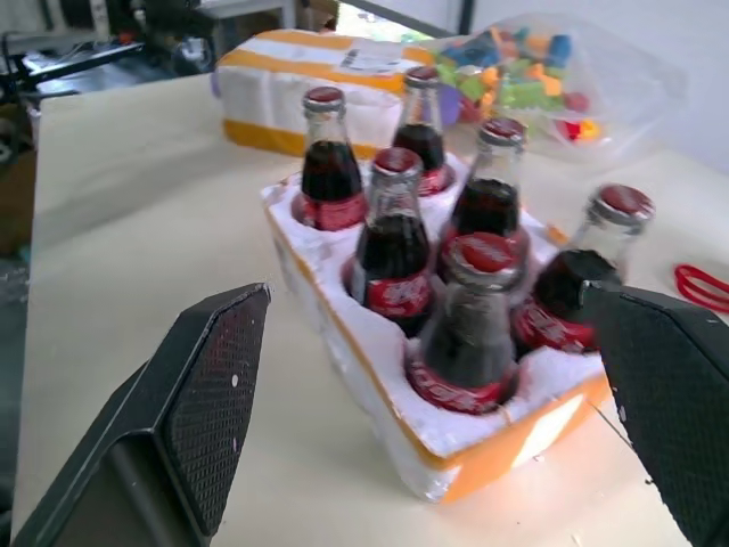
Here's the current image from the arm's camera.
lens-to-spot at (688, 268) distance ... 43.4cm
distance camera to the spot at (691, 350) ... 6.7cm
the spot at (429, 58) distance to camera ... 57.6cm
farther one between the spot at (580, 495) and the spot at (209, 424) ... The spot at (580, 495)
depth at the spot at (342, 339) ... 27.3cm
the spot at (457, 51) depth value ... 63.8cm
